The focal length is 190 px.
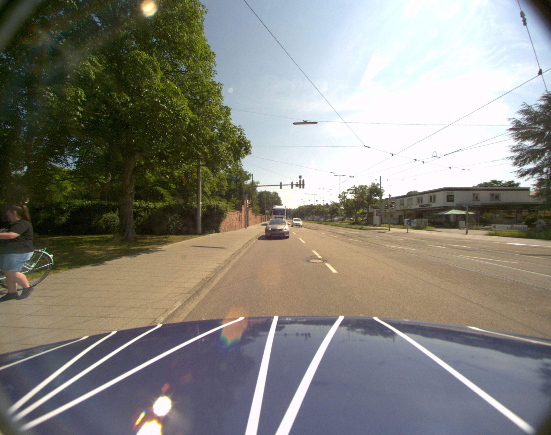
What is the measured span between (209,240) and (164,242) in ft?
8.09

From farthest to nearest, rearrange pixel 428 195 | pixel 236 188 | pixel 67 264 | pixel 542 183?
pixel 236 188 → pixel 428 195 → pixel 542 183 → pixel 67 264

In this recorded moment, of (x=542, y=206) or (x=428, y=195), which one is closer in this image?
(x=542, y=206)

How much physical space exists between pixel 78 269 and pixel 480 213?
4563cm

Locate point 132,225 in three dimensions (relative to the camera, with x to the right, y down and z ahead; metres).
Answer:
(-9.96, 0.42, 13.43)

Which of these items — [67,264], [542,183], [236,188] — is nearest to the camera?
[67,264]

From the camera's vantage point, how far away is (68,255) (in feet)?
23.5

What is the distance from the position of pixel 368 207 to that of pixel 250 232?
45164 millimetres

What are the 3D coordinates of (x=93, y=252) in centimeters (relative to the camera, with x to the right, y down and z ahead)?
(-738, 132, 782)

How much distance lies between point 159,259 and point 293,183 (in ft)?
61.2

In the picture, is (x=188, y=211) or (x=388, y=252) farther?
(x=188, y=211)

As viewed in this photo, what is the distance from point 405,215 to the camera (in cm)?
4716

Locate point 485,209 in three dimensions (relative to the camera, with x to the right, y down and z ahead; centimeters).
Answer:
(3295, -154, 3045)

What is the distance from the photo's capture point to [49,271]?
5.19 metres

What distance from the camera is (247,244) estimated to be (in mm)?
11060

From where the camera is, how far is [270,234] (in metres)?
13.3

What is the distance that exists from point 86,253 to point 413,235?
23655 millimetres

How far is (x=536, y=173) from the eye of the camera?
24908mm

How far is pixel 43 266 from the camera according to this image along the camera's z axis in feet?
18.8

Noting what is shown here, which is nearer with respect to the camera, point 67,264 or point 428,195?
point 67,264

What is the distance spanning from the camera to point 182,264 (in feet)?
20.6

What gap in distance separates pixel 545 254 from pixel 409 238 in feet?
24.4

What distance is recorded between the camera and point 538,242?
48.2 feet
